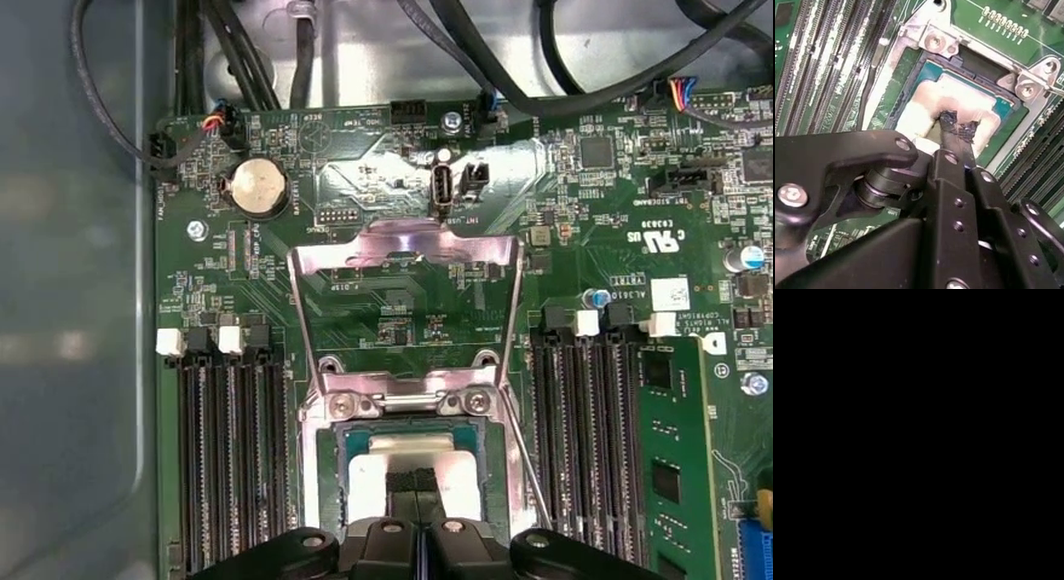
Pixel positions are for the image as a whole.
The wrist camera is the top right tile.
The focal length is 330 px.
Query: Work out how far the point at (973,237) is from the camera's viewpoint. Reply in plain English.
Result: The depth of the point at (973,237) is 8.0 cm.
Query: From the camera's point of view, is the point at (928,162) or the cpu at (977,97) farther away? Reply in plain English.
Result: Of the cpu at (977,97) and the point at (928,162), the more distant from the viewpoint is the cpu at (977,97).
Query: For the log: distance between the point at (920,176) and the cpu at (977,97)? Reply in plain English.
Result: The Euclidean distance from the point at (920,176) to the cpu at (977,97) measures 5.3 cm.
Query: Given the point at (818,211) and the point at (1011,1), return the one closer to the camera. Reply in plain English.
Result: Of the point at (818,211) and the point at (1011,1), nearest the camera position is the point at (818,211).
Query: How far away from the viewer does the point at (848,175) sit? Reply in plain English.
Result: Along the camera's viewing axis, the point at (848,175) is 9.7 cm out.
